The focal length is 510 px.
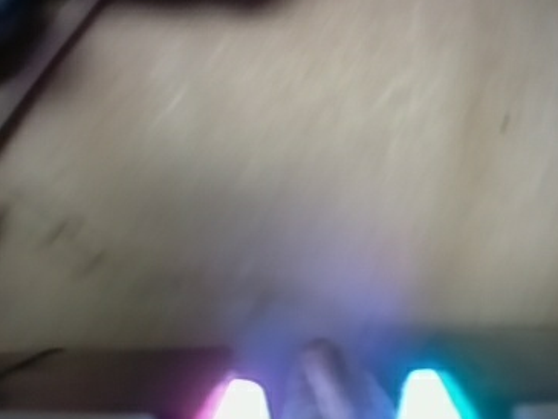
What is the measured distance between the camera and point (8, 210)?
0.212 feet

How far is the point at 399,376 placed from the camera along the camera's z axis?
6.7 cm

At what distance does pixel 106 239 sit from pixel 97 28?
2.7 cm

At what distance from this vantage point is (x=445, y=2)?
66 millimetres

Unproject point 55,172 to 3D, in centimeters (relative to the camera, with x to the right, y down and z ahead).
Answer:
(-2.8, -0.5, 6.5)

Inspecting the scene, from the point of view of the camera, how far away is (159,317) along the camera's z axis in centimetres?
6.6

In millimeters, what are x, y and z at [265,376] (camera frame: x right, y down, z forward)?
(-2, 22, 67)

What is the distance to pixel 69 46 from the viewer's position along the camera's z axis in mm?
64

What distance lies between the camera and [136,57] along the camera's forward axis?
0.07 meters

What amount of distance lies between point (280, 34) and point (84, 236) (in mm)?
36

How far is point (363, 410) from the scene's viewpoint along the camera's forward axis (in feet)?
0.22

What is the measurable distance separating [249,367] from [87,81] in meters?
0.04

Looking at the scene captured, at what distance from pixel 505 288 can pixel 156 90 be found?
5.4 cm

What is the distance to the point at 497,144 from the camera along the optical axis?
0.07 metres

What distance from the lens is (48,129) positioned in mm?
64

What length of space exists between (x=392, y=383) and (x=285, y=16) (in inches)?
2.00

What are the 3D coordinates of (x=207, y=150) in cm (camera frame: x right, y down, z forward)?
(-0.9, -0.8, 6.6)

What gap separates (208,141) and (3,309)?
0.03m
